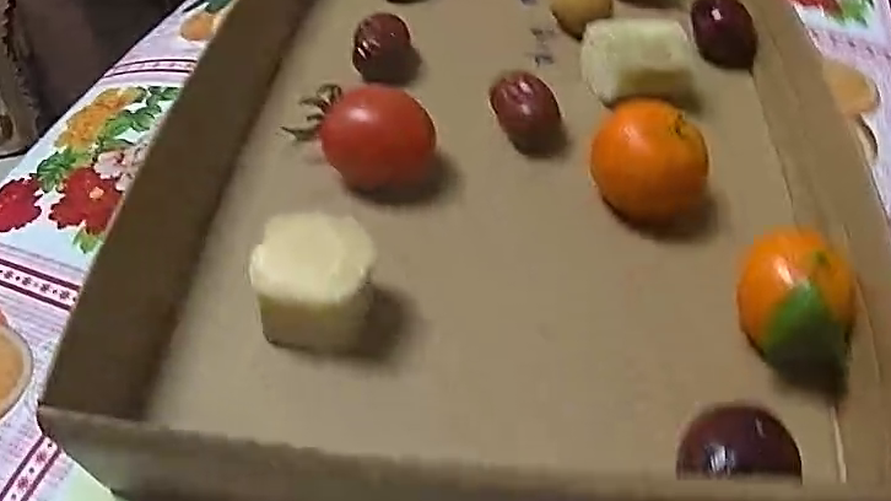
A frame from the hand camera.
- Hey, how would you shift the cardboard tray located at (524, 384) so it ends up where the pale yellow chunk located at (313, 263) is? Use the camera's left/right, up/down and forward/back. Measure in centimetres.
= left 5, up 3 and back 0
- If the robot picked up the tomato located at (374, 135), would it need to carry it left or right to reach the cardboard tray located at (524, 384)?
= right
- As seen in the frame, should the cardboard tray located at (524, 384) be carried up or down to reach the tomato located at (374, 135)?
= up
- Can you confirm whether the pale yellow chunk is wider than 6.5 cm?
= no
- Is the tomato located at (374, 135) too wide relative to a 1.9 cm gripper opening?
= yes
